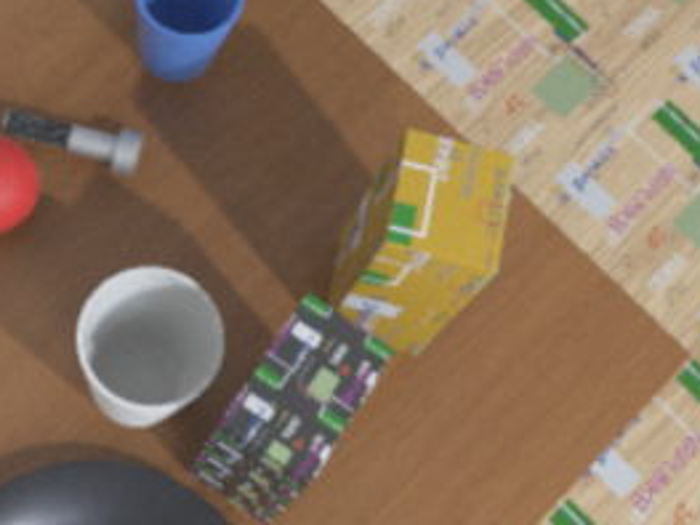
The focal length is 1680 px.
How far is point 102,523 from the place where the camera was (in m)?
1.070

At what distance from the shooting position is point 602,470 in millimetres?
2012

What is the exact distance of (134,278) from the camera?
101.8 cm

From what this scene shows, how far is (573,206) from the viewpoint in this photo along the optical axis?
6.894 ft

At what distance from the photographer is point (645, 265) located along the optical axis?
2097 millimetres

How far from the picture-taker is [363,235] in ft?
3.452

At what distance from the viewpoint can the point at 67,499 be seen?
1.063 m
